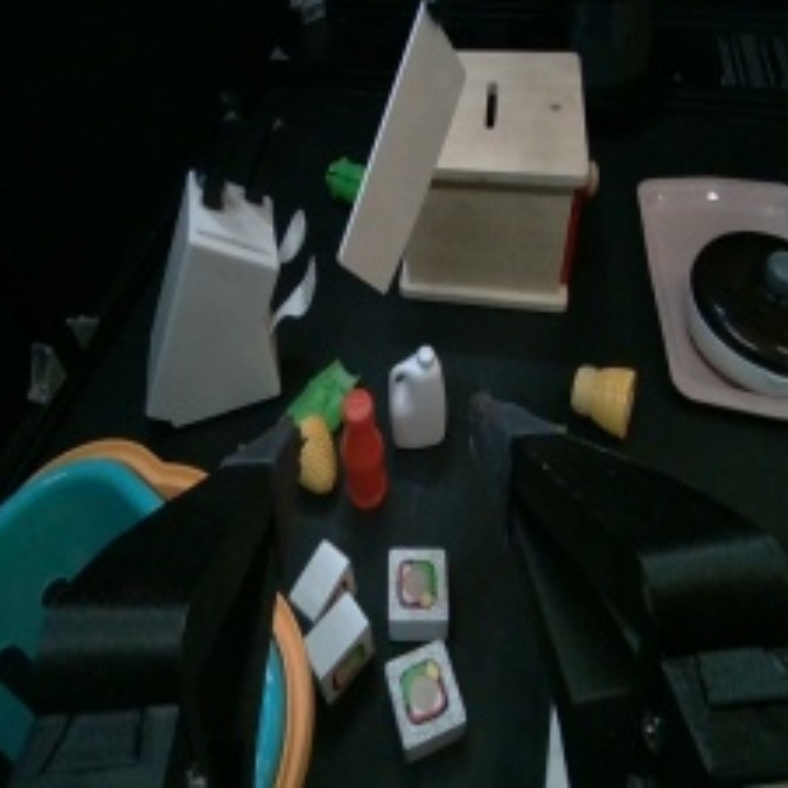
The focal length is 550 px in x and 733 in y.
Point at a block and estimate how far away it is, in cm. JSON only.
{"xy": [429, 712], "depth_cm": 25.0}
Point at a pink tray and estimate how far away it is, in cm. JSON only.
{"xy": [681, 215], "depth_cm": 42.6}
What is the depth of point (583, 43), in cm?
49.6
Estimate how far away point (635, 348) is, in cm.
36.7
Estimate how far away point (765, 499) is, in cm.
30.5
